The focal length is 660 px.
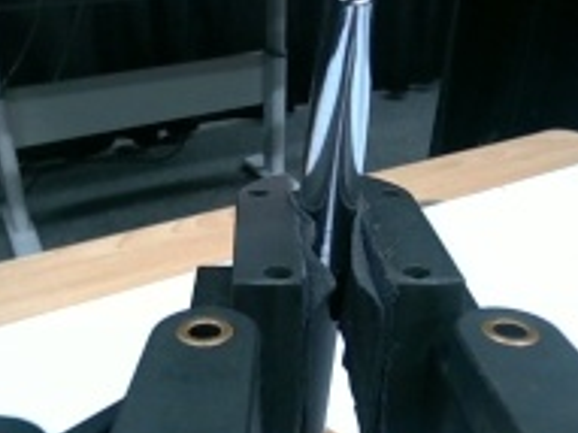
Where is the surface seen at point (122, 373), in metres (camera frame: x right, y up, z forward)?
(-0.082, -0.078, 0.316)

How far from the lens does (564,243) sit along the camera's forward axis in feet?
1.438

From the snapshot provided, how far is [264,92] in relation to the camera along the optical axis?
189.0cm

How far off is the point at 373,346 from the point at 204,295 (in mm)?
25

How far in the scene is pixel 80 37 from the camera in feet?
5.924

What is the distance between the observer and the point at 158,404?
0.064 metres

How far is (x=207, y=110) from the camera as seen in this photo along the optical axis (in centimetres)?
189.0

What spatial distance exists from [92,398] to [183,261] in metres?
0.146

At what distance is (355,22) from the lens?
9.4 centimetres

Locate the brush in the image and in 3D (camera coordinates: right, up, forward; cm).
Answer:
(343, 95), at (0.8, 1.8, 9.8)

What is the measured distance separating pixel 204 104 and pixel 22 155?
618mm

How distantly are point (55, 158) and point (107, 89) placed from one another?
0.465m

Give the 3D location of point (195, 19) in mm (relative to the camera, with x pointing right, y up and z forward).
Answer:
(-274, 568, 1930)

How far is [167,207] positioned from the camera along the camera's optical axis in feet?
6.166

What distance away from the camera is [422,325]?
8.4 centimetres

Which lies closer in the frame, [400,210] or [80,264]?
[400,210]

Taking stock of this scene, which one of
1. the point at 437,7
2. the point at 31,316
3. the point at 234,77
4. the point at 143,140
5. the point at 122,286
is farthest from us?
the point at 437,7

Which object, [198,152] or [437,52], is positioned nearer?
[198,152]
